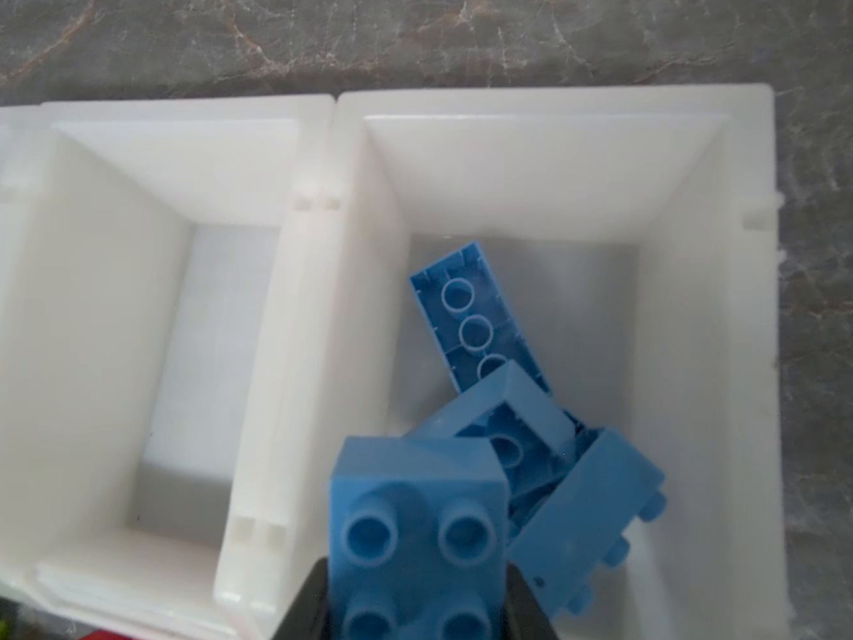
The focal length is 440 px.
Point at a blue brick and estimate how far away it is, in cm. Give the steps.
Position in the image: (426, 629)
Endpoints: (329, 577), (505, 579)
Apparent size = √((505 - 329)² + (579 - 577)²) = 176 px
True size ≈ 2.7 cm
Distance from the camera = focal length × true size / apparent size = 440 × 2.7 / 176 = 6.8 cm
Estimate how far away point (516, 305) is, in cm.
18.7
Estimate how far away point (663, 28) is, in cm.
20.4
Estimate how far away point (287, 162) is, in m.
0.16
